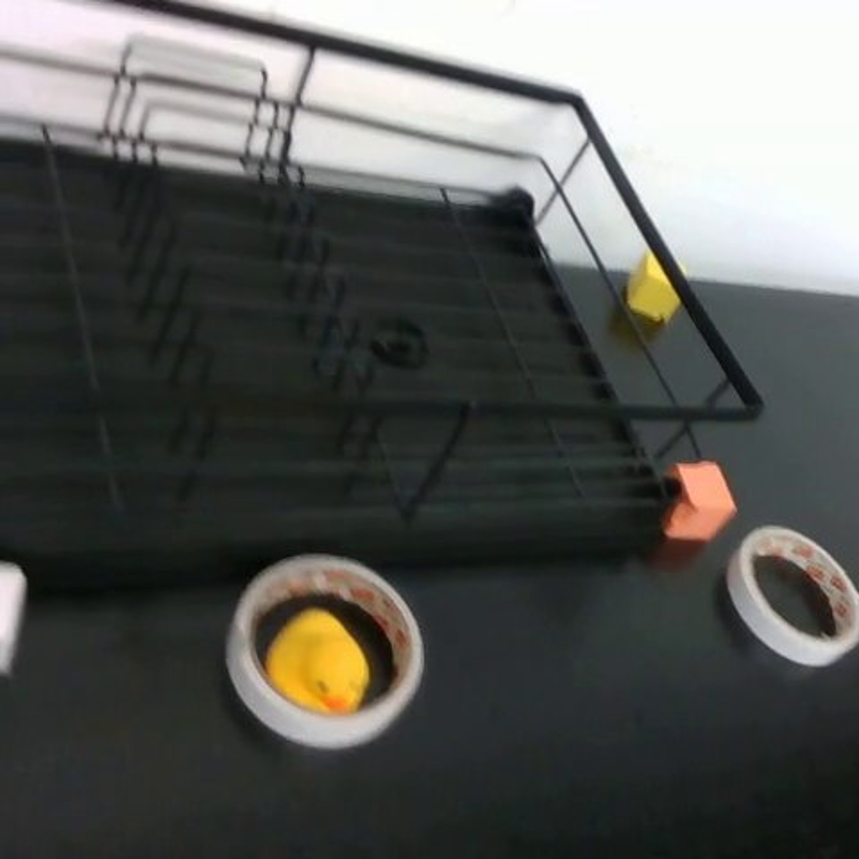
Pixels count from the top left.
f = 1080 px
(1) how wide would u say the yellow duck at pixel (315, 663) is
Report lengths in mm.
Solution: About 54 millimetres.
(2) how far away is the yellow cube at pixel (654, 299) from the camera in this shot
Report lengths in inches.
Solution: 35.2 inches, roughly.
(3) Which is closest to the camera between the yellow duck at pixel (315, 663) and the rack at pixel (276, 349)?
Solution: It looks like the yellow duck is nearer.
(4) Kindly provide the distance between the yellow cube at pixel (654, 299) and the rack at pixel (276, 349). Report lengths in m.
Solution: It's about 0.344 metres.
